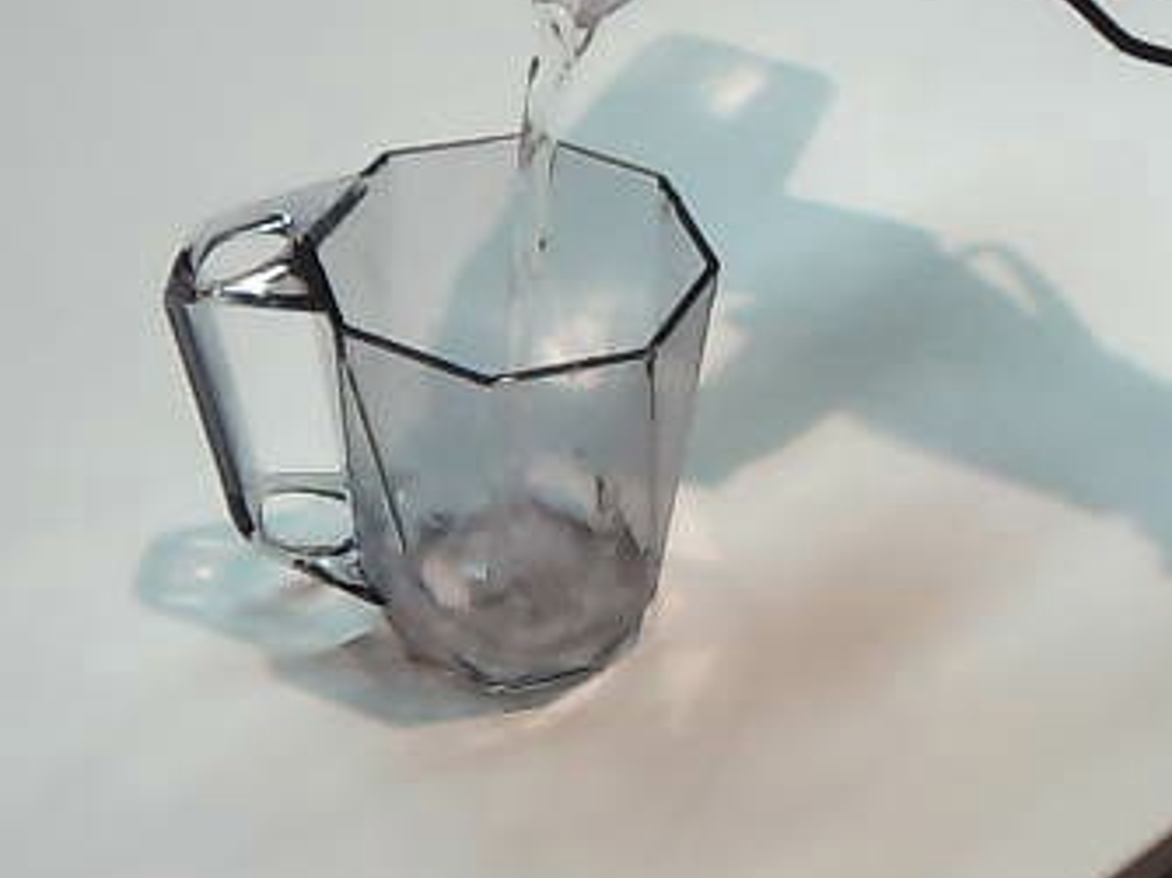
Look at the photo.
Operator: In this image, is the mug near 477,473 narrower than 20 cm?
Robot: Yes.
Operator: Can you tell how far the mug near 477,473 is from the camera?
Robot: Its depth is about 30.9 cm.
